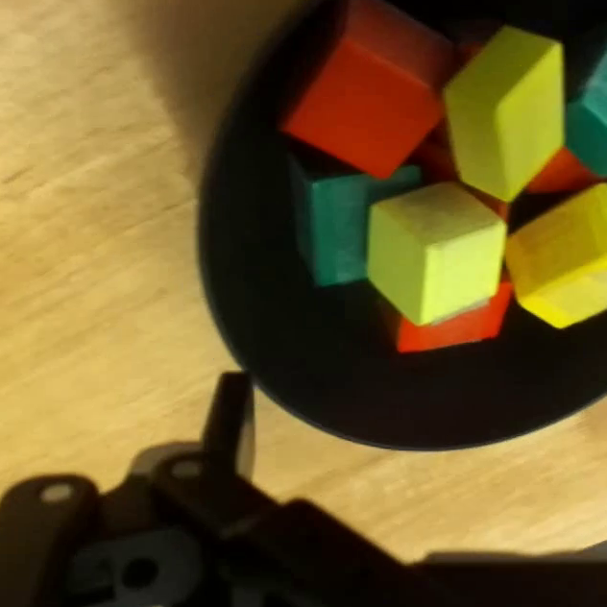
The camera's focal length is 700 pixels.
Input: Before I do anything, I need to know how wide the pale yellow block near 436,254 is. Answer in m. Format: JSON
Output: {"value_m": 0.047}
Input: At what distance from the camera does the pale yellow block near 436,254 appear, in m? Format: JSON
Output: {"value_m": 0.211}
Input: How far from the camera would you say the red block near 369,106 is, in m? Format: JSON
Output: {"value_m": 0.196}
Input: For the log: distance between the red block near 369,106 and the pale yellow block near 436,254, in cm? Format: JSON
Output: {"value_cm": 4.7}
